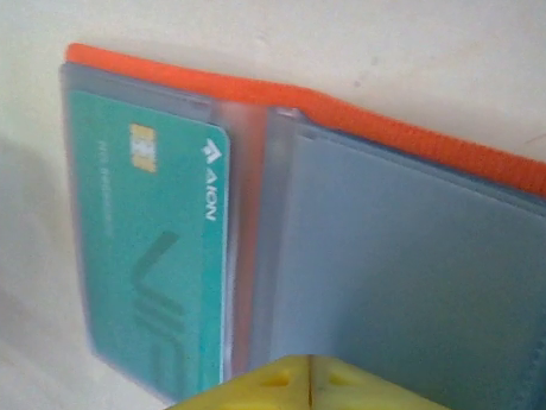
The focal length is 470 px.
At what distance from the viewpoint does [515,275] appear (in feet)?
0.272

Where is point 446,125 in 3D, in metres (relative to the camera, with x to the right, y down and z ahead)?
(0.032, -0.015, 0.084)

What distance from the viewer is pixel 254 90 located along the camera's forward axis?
0.104 metres

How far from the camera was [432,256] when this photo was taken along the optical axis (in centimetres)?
9.1

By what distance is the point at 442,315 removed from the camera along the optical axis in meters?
0.093

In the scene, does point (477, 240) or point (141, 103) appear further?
point (141, 103)

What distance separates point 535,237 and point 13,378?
241 mm

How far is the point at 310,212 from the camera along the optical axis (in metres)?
0.104

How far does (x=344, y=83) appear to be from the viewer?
0.093 m

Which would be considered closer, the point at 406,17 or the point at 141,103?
the point at 406,17

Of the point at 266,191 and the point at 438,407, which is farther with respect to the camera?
the point at 266,191

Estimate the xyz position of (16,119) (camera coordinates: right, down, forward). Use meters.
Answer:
(-0.085, -0.028, 0.159)

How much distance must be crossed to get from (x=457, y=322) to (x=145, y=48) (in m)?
0.097

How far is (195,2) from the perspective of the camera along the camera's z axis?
0.106m

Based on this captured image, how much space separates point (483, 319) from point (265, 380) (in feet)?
0.146

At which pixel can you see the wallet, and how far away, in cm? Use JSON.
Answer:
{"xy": [423, 270], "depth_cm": 9.3}

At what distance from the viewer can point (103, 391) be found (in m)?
0.186

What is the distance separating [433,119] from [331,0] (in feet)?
0.098
